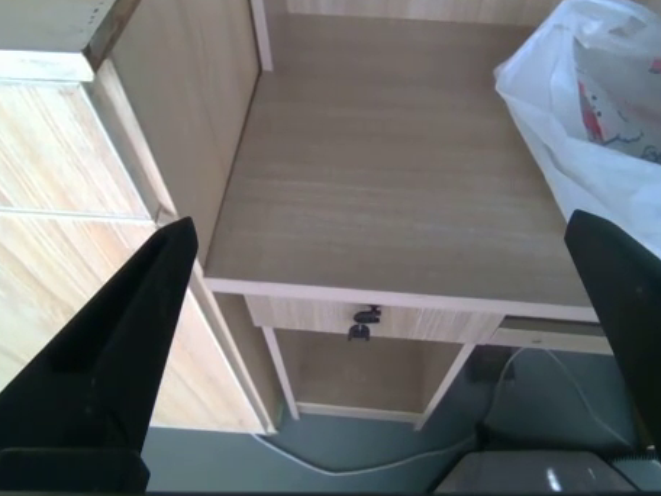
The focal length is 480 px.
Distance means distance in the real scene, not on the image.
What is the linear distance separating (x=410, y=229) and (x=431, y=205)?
0.042 meters

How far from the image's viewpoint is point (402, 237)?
0.511 m

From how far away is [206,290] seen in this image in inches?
20.14

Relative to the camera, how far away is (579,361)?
1.170 metres

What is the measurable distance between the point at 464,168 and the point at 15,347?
0.646 meters

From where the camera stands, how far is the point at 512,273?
0.488m

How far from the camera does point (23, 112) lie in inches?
11.87

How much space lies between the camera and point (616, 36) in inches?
22.56

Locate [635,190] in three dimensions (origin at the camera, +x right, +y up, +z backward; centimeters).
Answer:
(28.0, 5.2, -44.5)

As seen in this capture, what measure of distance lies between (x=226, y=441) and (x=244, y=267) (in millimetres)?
715

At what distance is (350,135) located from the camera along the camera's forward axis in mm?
596

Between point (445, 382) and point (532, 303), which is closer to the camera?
point (532, 303)

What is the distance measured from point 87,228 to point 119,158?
0.105 meters

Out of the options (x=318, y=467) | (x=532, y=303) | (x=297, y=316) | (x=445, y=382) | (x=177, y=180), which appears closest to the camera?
(x=177, y=180)

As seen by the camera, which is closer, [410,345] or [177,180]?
[177,180]

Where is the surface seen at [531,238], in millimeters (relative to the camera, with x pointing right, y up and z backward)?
(212, 9, -513)

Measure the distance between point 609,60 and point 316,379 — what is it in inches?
30.26

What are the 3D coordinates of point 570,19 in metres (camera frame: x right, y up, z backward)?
(0.274, 0.261, -0.555)

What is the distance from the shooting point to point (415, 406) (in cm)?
100.3

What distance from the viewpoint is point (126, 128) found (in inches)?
12.92

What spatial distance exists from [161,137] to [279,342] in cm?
42.2

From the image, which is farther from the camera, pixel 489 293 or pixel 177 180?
pixel 489 293

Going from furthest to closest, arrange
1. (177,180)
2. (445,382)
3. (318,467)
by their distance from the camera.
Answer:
(318,467), (445,382), (177,180)
